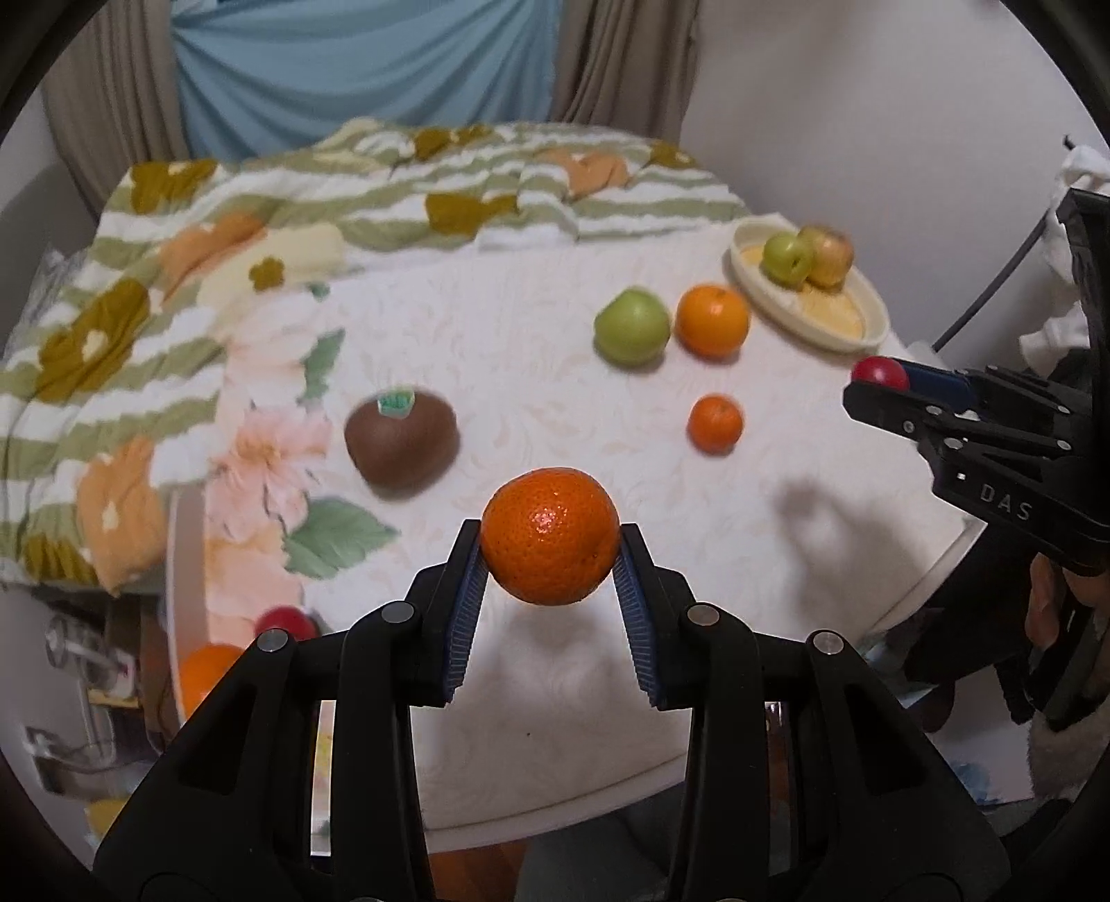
Planning a pinch grasp on the green apple at (x=633, y=327): how wide is it?
54 mm

How much jaw opening does the dimpled orange mandarin at (x=549, y=524) require?
35 mm

Please tell me whether the green apple at (x=633, y=327) or the dimpled orange mandarin at (x=549, y=524) is farther from the camera.
the green apple

The kiwi at (x=402, y=436) is how far from the camera?
208 mm

